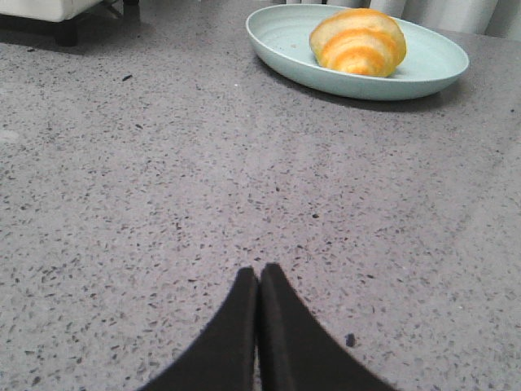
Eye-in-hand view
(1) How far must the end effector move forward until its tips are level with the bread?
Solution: ~24.0 centimetres.
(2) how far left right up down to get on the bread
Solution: 8.1 centimetres to the right and 6.7 centimetres up.
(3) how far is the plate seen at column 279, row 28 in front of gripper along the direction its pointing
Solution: ~35.2 centimetres.
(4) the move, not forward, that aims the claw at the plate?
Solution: 2.1 centimetres to the right and 7.9 centimetres up.
